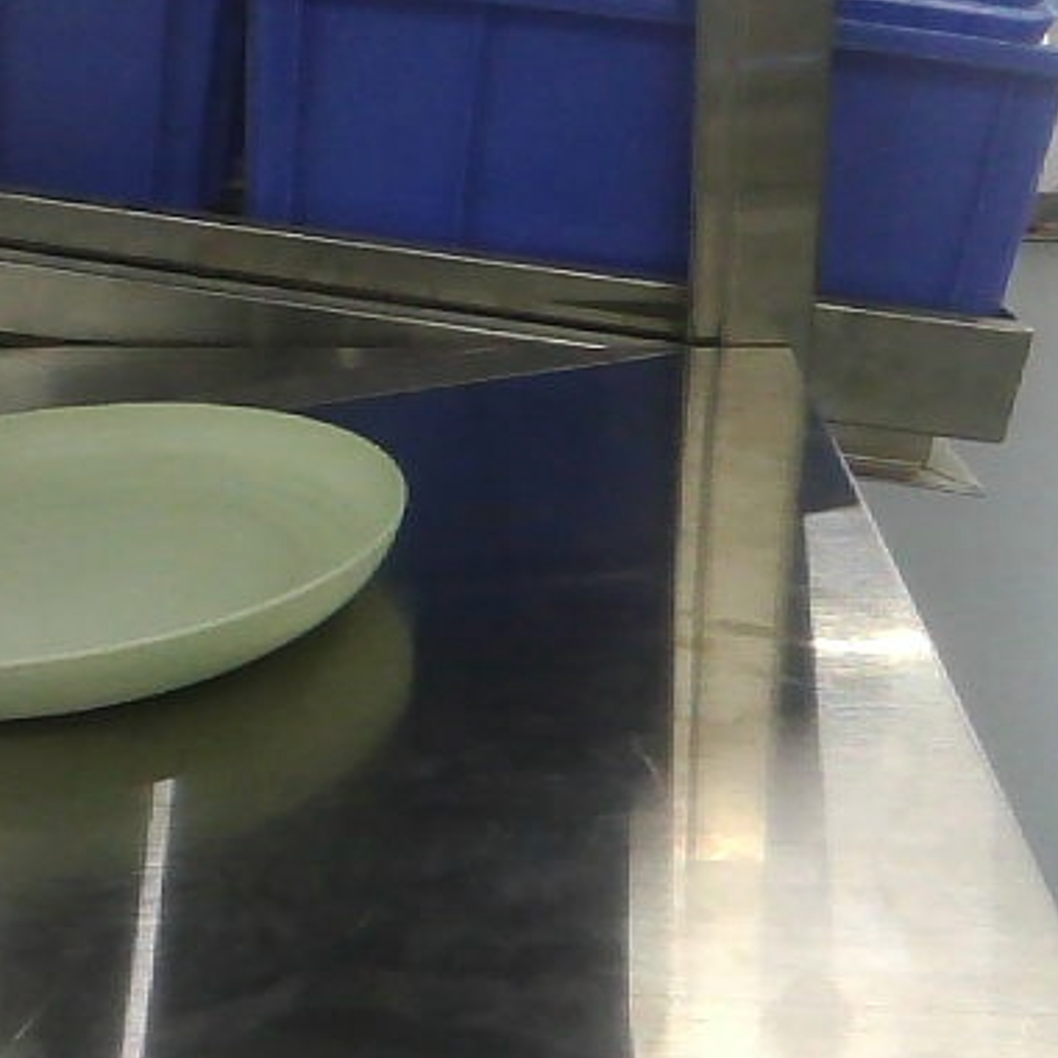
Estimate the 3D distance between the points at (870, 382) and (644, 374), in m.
0.131
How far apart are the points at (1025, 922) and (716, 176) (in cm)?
50.1
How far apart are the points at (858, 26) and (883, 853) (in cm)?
57.7
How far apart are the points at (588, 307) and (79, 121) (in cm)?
34.6
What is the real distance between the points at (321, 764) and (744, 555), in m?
0.412
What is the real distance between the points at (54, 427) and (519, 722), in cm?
26.2
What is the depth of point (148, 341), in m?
0.764
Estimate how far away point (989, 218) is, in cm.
78.7
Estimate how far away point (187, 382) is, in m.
0.768
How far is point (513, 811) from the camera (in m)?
0.337
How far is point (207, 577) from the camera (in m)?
0.455
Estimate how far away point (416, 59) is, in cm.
77.1
